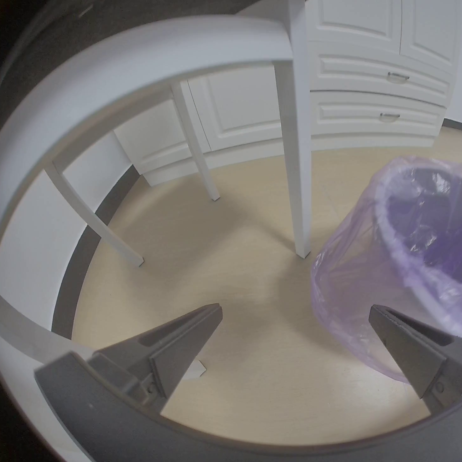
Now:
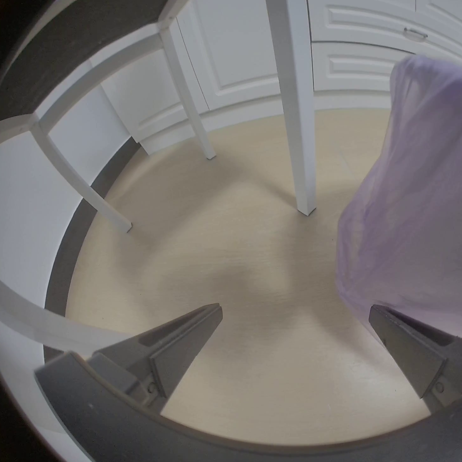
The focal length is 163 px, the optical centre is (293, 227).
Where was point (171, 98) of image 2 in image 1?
[177, 137]
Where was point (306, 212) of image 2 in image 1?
[303, 255]
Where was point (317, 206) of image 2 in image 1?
[311, 249]
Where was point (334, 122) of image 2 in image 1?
[324, 166]
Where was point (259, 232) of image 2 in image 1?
[264, 272]
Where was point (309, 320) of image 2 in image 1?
[307, 341]
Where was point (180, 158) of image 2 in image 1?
[185, 194]
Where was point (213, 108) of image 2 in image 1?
[215, 148]
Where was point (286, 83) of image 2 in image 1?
[291, 176]
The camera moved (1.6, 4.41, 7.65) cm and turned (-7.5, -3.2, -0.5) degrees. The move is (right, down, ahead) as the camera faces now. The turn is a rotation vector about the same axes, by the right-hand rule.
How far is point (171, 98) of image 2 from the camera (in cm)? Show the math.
In image 1: (177, 137)
Lens distortion: too large to triangulate
Depth: about 41.6 cm
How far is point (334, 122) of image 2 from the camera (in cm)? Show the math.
In image 1: (324, 166)
Lens distortion: too large to triangulate
Depth: about 50.1 cm
